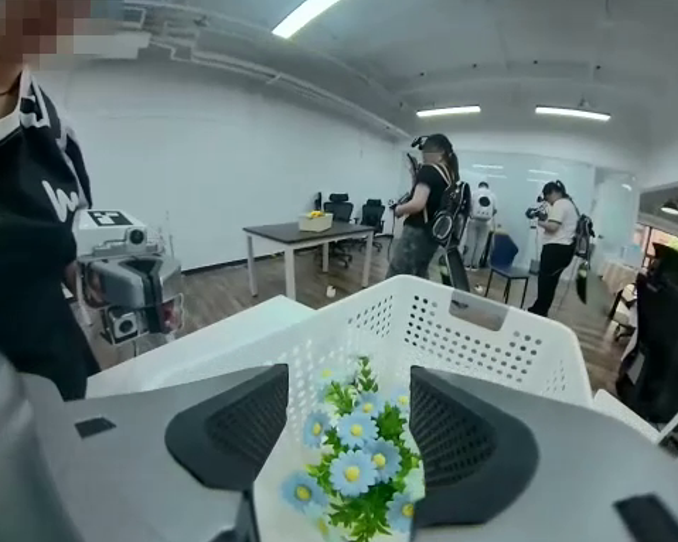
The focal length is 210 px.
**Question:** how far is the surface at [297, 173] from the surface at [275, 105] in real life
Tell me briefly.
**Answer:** Around 3.9 ft, point to point.

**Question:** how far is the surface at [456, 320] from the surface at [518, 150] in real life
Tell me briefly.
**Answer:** Around 17.0 ft, point to point.

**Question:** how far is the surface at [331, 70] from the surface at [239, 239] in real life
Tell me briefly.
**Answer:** Around 11.3 ft, point to point.

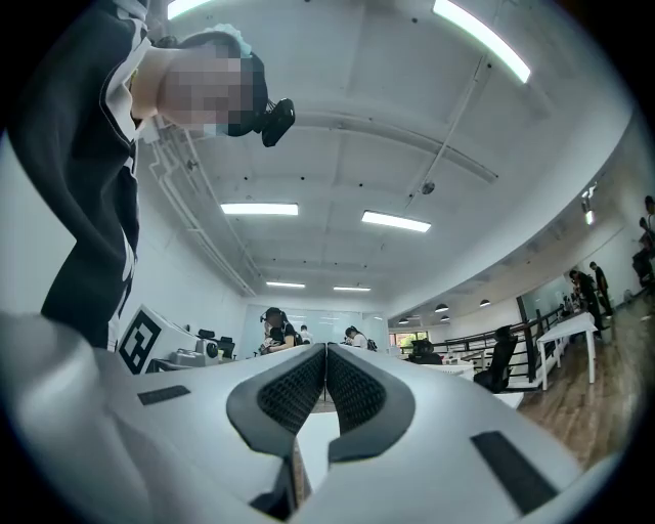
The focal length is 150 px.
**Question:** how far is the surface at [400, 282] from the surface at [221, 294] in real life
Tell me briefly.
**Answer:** Around 18.9 ft, point to point.

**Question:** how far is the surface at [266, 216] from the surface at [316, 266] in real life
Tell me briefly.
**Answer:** Around 8.4 ft, point to point.

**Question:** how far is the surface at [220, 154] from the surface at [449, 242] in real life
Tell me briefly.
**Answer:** Around 16.4 ft, point to point.

